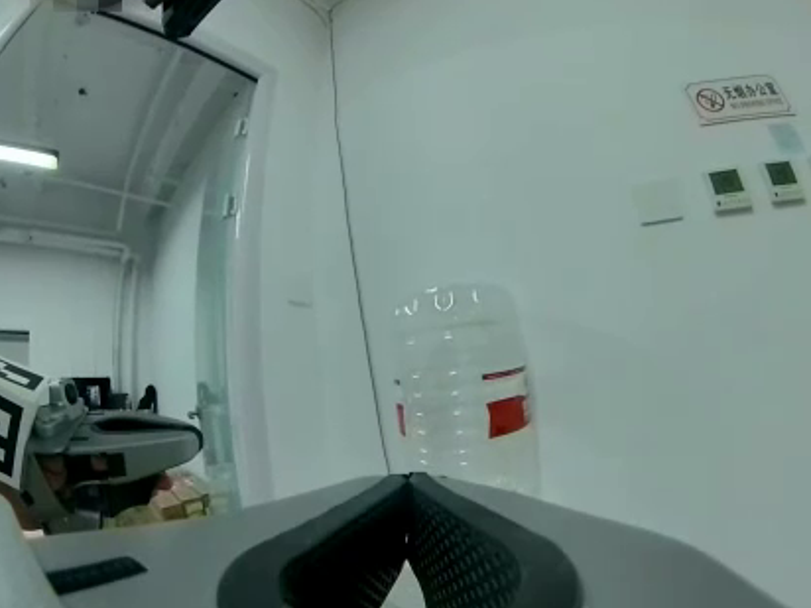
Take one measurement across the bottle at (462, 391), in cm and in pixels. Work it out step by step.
Physical size ≈ 23.1 cm
Opposite edges: (397, 397), (530, 386)
Size in the image = √((530 - 397)² + (397 - 386)²) = 133 px
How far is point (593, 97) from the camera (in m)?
0.524
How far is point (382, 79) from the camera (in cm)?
91.0
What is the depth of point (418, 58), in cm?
82.1
